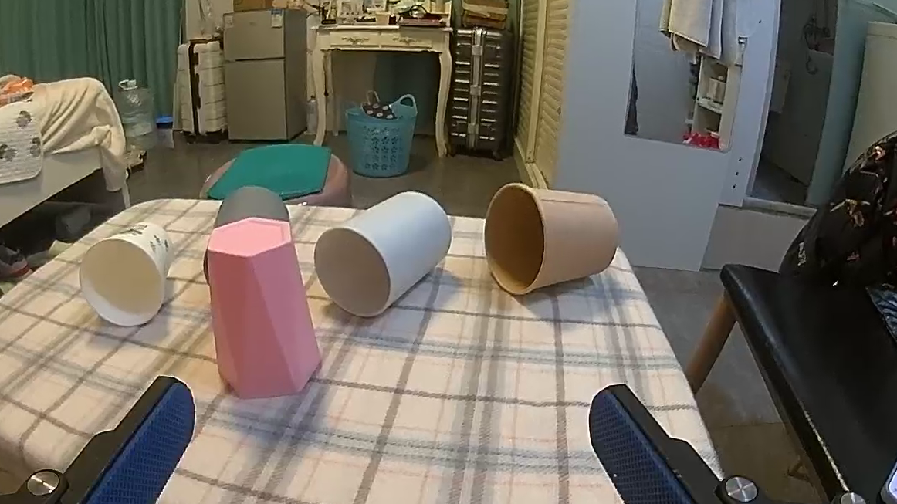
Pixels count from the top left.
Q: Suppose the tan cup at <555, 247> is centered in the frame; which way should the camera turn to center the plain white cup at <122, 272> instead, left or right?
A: left
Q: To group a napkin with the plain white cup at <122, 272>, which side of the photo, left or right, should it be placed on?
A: left
